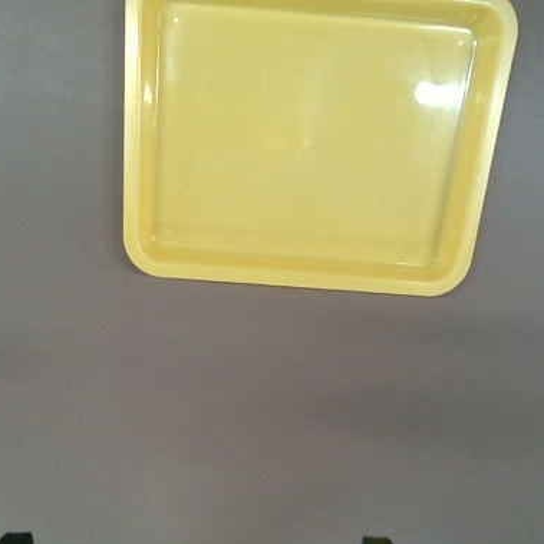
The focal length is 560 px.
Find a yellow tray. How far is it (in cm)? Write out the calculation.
Pixel: (310, 137)
Edges: (126, 144), (493, 148)
Apparent span = √((493 - 126)² + (148 - 144)²) = 367 px
True span ≈ 33.2 cm
Depth = focal length · true span / apparent span = 560 · 33.2 / 367 = 50.7 cm
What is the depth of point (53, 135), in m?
0.520
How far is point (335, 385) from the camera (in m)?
0.602
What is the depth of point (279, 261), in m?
0.550
